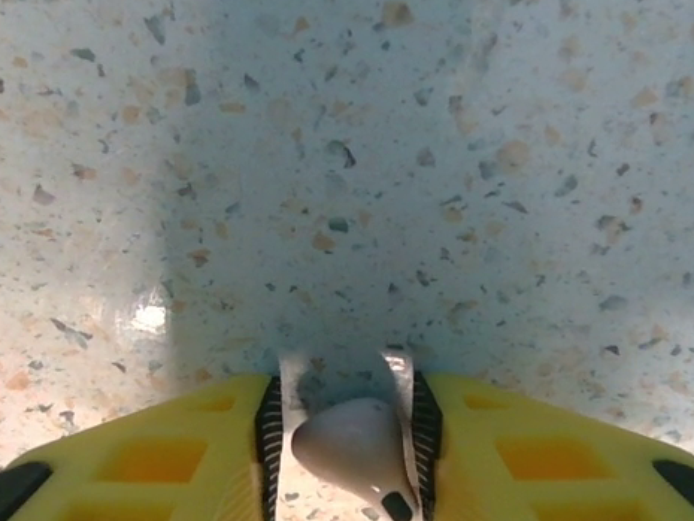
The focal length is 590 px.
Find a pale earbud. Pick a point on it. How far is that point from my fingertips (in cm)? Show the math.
Where the fingertips would meet: at (346, 400), depth ≈ 9.3 cm
Pale earbud: at (347, 445), depth ≈ 8.5 cm
Forward = object depth - fingertip depth = 8.5 - 9.3 = -0.8 cm
Right of the fingertips ≈ 0.0 cm
Down from the fingertips ≈ 0.4 cm
Straight-line distance = sqrt(forward^2 + right^2 + down^2) = sqrt((-0.8)^2 + 0.0^2 + 0.4^2) = 0.9 cm
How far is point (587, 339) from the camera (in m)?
0.09
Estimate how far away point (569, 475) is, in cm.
6.8
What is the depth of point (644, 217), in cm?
8.2
